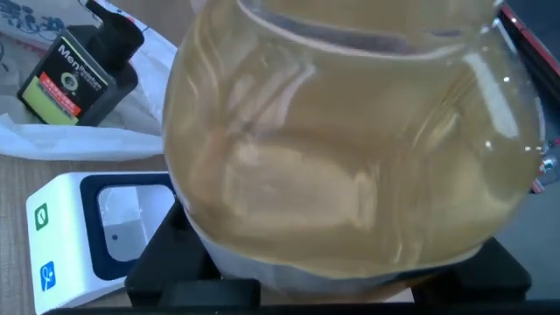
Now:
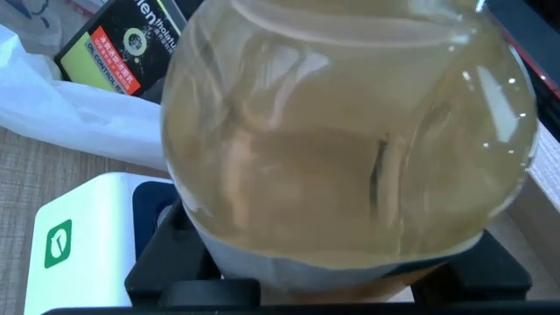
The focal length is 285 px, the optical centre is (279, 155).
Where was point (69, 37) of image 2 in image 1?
[25, 76]
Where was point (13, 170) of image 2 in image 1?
[6, 177]
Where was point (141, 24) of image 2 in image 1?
[70, 70]
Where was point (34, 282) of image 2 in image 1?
[32, 241]
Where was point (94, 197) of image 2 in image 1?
[56, 189]
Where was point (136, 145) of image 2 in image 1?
[79, 154]
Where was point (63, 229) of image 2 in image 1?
[42, 209]
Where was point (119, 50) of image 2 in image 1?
[60, 87]
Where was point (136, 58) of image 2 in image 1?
[73, 92]
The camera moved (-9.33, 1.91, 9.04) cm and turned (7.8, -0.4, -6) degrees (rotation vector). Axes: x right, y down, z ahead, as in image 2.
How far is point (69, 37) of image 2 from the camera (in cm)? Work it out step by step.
Match in image 1: (25, 76)
Lens distortion: small
Corrected for the turn = (25, 76) rotated by (-7.8, 0.4, 6) degrees = (44, 92)
Parallax in y = 92 − 37 = 55 px
Pixels from centre = 92 − 155 = -63 px
Depth = (focal length × move down − pixels from centre × move ahead) / parallax = (285 × 1.91 − (-63) × 9.04) / 55 = (544.35 − (-569.52)) / 55 = 1113.87 / 55 = 20.3 cm
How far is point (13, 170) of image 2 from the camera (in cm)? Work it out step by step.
Match in image 1: (6, 177)
Lens distortion: small
Corrected for the turn = (6, 177) rotated by (-7.8, 0.4, 6) degrees = (3, 187)
Parallax in y = 187 − 170 = 17 px
Pixels from centre = 187 − 155 = 32 px
Depth = (focal length × move down − pixels from centre × move ahead) / parallax = (285 × 1.91 − 32 × 9.04) / 17 = (544.35 − 289.28) / 17 = 255.07 / 17 = 15.0 cm
